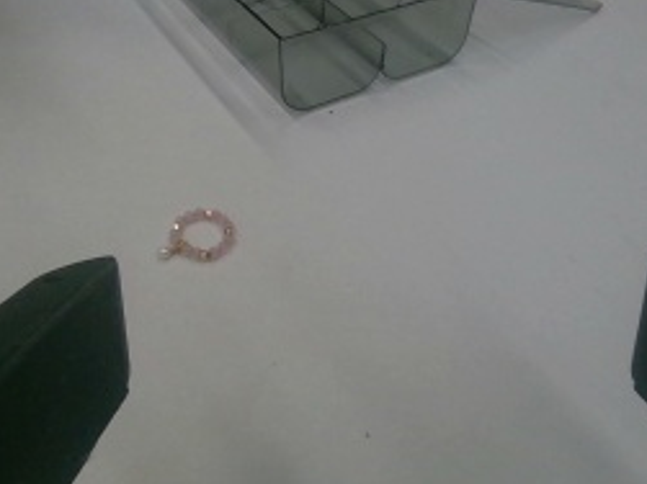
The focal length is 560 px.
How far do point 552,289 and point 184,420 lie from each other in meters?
0.148

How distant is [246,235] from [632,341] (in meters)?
0.155

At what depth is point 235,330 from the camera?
204 millimetres

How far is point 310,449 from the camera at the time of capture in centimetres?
17.6

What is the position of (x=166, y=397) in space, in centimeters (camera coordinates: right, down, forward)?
(-5.2, 5.2, 18.6)

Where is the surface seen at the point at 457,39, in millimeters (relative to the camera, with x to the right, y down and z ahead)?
(77, -116, 320)

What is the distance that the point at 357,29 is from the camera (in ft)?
0.898

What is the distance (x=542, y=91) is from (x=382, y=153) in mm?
111

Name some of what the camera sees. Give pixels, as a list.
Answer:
- small pink beaded ring [202,235]

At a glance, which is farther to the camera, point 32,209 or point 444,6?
point 444,6

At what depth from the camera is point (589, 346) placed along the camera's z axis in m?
0.206

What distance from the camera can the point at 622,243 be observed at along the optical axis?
0.793 feet

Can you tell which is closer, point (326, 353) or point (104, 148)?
point (326, 353)

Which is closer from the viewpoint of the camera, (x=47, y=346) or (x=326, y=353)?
(x=47, y=346)

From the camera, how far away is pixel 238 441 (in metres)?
0.177

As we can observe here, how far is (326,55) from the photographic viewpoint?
27.4cm

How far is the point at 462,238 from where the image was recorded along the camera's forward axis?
239 millimetres

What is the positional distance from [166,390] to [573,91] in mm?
271
